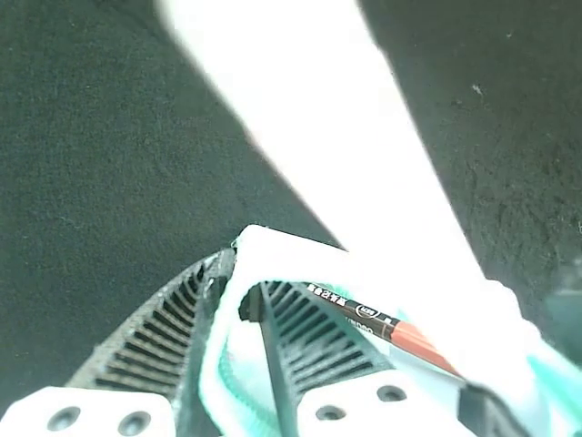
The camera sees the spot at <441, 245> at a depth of 0.21 m.
